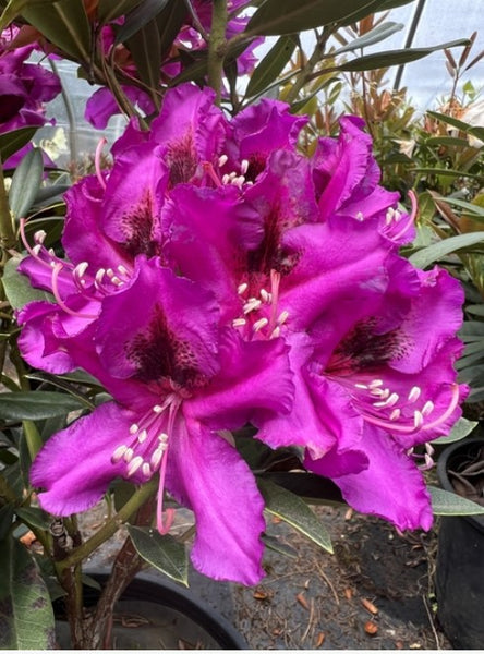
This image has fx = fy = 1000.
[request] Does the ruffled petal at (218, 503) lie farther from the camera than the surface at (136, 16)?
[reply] no
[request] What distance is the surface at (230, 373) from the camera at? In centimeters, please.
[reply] 31.5 centimeters
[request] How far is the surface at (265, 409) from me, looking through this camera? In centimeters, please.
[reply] 30.9 centimeters
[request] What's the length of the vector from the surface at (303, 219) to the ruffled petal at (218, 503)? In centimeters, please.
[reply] 9.6 centimeters
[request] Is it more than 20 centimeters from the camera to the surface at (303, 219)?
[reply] yes
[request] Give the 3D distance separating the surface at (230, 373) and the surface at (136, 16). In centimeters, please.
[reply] 16.5 centimeters
